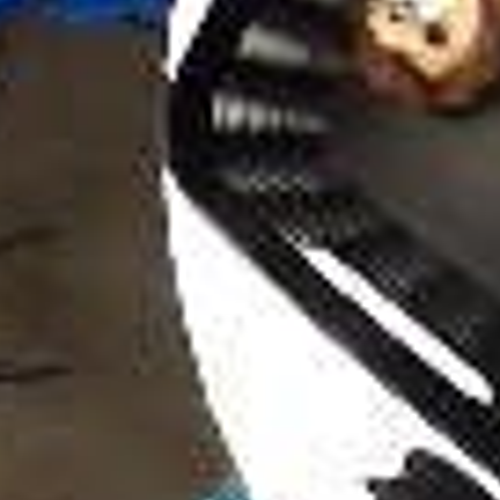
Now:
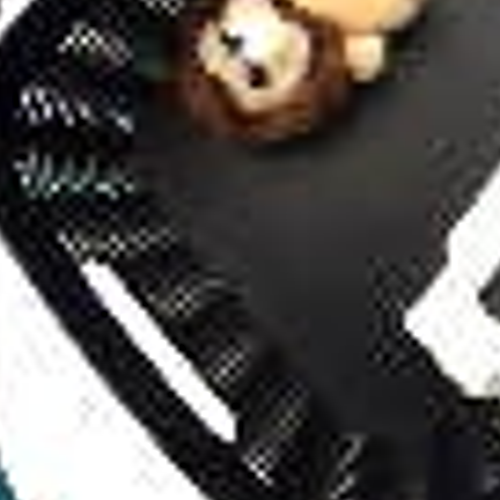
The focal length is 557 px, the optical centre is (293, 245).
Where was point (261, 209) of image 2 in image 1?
[467, 173]
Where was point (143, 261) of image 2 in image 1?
[361, 244]
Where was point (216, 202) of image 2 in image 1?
[419, 179]
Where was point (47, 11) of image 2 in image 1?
[222, 15]
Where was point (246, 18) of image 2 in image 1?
out of view
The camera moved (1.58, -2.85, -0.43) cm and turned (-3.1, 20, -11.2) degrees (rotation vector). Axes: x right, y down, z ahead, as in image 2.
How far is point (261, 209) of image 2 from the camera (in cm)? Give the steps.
Match in image 1: (467, 173)
Lens distortion: small
Corrected for the turn = (467, 173) rotated by (3.1, -20, 11.2) degrees = (282, 162)
Disparity in y = 162 - 209 = -47 px
Pixels from centre = 162 - 245 = -83 px
Depth = (focal length * move down - pixels from centre * move ahead) / disparity = (557 * (-2.85) - (-83) * (-0.43)) / (-47) = (-1587.45 - 35.69) / (-47) = -1623.14 / (-47) = 34.5 cm
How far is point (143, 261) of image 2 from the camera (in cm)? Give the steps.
Match in image 1: (361, 244)
Lens distortion: small
Corrected for the turn = (361, 244) rotated by (3.1, -20, 11.2) degrees = (167, 208)
Disparity in y = 208 - 261 = -53 px
Pixels from centre = 208 - 245 = -37 px
Depth = (focal length * move down - pixels from centre * move ahead) / disparity = (557 * (-2.85) - (-37) * (-0.43)) / (-53) = (-1587.45 - 15.91) / (-53) = -1603.36 / (-53) = 30.3 cm
